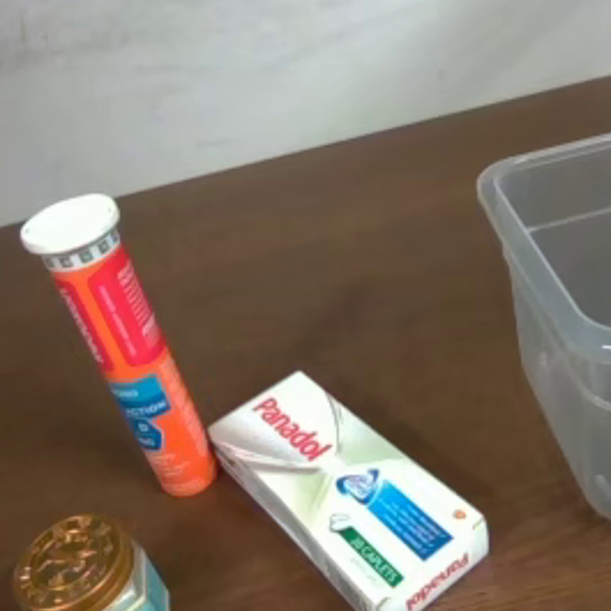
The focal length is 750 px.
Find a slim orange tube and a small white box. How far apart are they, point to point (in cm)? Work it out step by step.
Slim orange tube: at (70, 234), depth ≈ 25.5 cm
Small white box: at (388, 531), depth ≈ 26.7 cm
Offset in the image plane ≈ 15.1 cm
Depth offset = 26.7 - 25.5 = 1.2 cm
Straight-line distance = √(offset in the image plane² + depth offset²) = √(15.1² + 1.2²) = 15.1 cm
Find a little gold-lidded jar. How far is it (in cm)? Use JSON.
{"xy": [91, 589], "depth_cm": 24.3}
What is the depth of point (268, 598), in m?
0.283
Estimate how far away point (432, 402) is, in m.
0.351
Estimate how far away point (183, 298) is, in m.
0.462
